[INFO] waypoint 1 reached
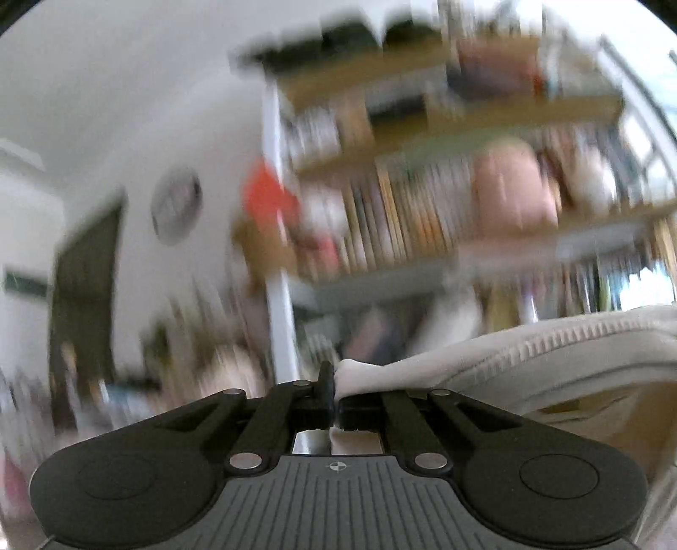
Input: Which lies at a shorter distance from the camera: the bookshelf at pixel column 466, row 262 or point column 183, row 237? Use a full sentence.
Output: The bookshelf at pixel column 466, row 262 and point column 183, row 237 differ in depth, and the closer of them is the bookshelf at pixel column 466, row 262.
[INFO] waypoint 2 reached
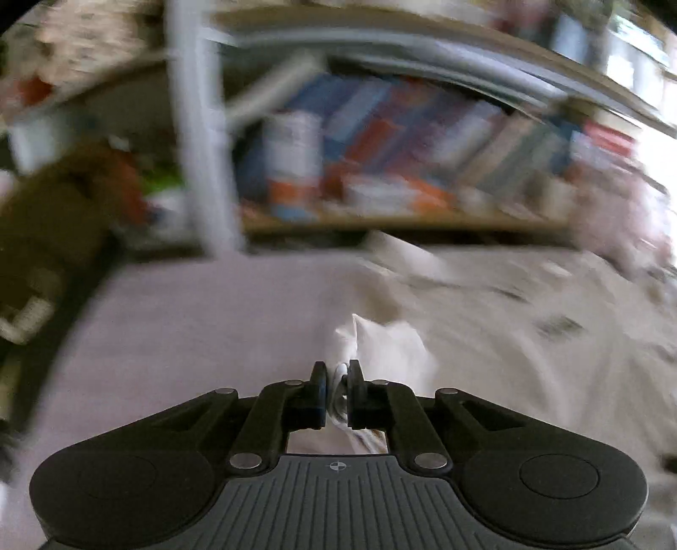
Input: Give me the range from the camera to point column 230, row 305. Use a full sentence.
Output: The z-distance from the camera to point column 230, row 305 is 0.345 metres.
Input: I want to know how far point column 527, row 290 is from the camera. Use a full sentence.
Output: The depth at point column 527, row 290 is 0.358 metres.
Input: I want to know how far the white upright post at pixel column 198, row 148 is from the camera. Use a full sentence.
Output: As far as I can tell, the white upright post at pixel column 198, row 148 is 0.322 metres from the camera.
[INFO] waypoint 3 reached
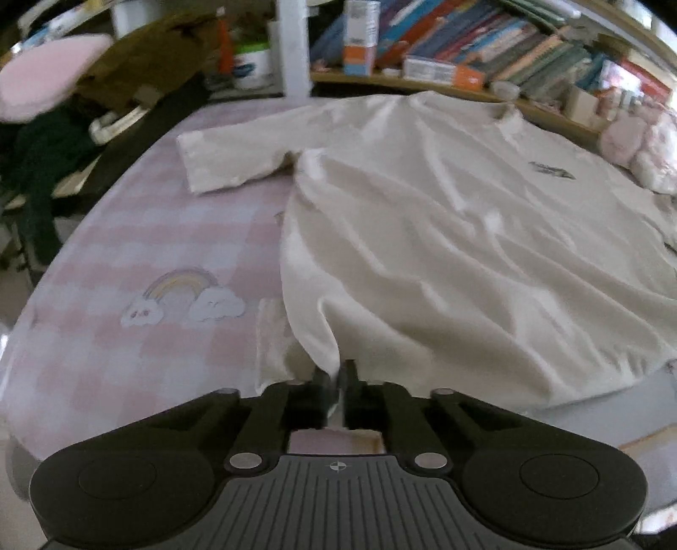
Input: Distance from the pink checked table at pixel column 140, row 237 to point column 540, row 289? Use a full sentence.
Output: The distance from point column 540, row 289 to the pink checked table at pixel column 140, row 237 is 0.344 metres.
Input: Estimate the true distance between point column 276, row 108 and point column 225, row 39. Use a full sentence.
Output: The vector from point column 276, row 108 to point column 225, row 39 has a length of 0.185 metres.
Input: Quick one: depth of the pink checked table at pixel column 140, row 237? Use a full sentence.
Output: The distance between the lens and the pink checked table at pixel column 140, row 237 is 0.252 metres.
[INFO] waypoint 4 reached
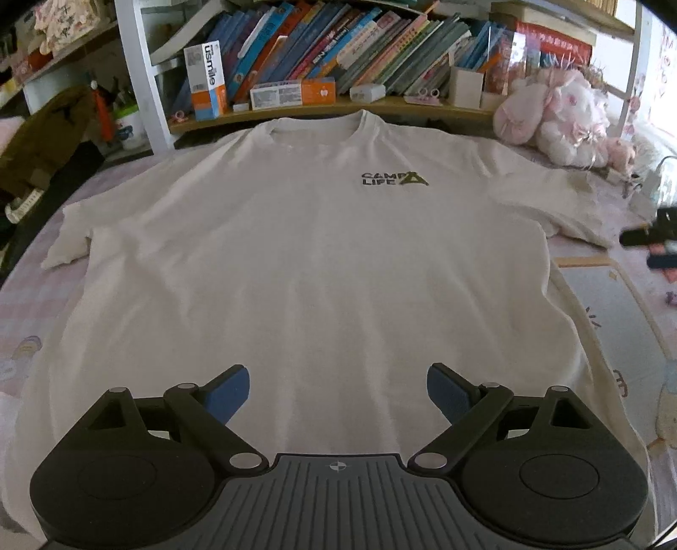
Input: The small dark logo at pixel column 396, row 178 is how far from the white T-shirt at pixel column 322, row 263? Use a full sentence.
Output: The estimated distance from the small dark logo at pixel column 396, row 178 to the white T-shirt at pixel column 322, row 263 is 0.162 metres.
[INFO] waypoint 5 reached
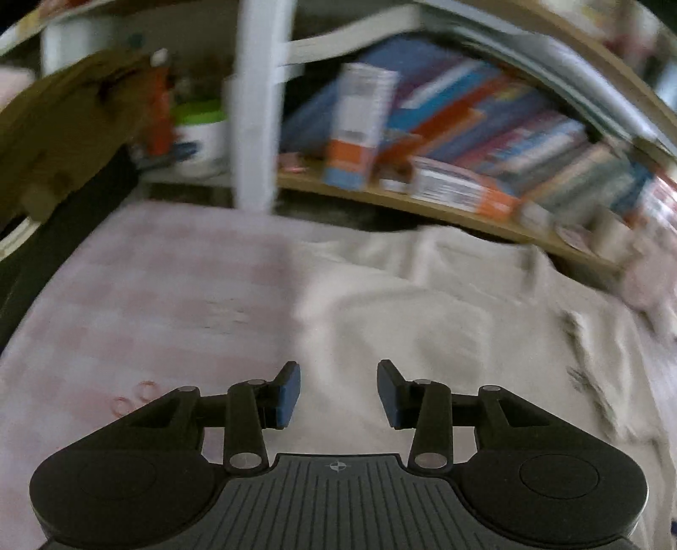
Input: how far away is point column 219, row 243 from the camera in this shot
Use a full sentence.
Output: The depth of point column 219, row 243 is 0.301 metres.
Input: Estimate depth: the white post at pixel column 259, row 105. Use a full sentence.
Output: Measured from the camera, the white post at pixel column 259, row 105 is 0.267 metres away.
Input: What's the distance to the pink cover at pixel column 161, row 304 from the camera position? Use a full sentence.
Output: The distance from the camera to the pink cover at pixel column 161, row 304 is 0.235 metres.
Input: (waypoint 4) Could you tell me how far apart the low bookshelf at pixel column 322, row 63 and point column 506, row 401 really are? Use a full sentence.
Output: From the low bookshelf at pixel column 322, row 63 to point column 506, row 401 it is 0.574 metres.
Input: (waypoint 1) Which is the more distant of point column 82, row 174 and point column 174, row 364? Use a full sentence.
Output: Given point column 82, row 174 and point column 174, row 364, the farther one from the lens is point column 82, row 174.
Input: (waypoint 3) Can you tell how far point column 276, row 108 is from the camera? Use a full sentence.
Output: The distance from the camera to point column 276, row 108 comes out to 0.439 metres.
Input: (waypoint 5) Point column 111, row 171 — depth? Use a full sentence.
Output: Point column 111, row 171 is at a depth of 0.300 metres.
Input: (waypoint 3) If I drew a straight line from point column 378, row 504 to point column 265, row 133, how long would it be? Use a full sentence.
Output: Going straight from point column 378, row 504 to point column 265, row 133 covers 0.410 metres.
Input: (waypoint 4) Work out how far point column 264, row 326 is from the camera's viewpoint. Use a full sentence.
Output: From the lens, point column 264, row 326 is about 0.218 metres away.
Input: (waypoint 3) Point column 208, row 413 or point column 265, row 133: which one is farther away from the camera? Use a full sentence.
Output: Between point column 208, row 413 and point column 265, row 133, the more distant from the lens is point column 265, row 133.
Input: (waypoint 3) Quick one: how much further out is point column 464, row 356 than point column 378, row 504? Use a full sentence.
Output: Depth-wise, point column 464, row 356 exceeds point column 378, row 504 by 0.114 metres.
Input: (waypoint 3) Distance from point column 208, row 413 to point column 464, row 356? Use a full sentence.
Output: Point column 464, row 356 and point column 208, row 413 sit about 0.135 metres from each other.
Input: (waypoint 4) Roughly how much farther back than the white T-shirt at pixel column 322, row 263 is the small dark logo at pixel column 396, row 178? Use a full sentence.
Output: The range offset of the small dark logo at pixel column 396, row 178 beyond the white T-shirt at pixel column 322, row 263 is 0.089 metres.
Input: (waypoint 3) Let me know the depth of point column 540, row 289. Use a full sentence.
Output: From the lens, point column 540, row 289 is about 0.203 metres away.
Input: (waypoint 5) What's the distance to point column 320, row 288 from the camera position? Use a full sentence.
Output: The image puts point column 320, row 288 at a depth of 0.269 metres.
